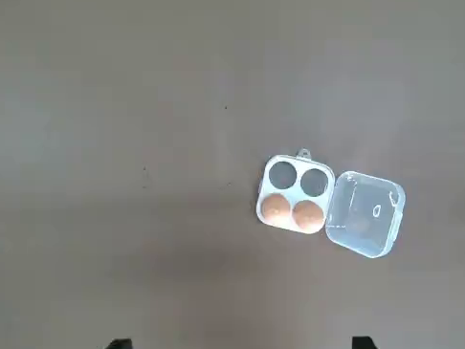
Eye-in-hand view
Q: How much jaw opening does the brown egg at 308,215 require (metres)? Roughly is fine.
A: 0.05 m or so.
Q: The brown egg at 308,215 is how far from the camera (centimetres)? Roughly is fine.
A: Approximately 52 cm.
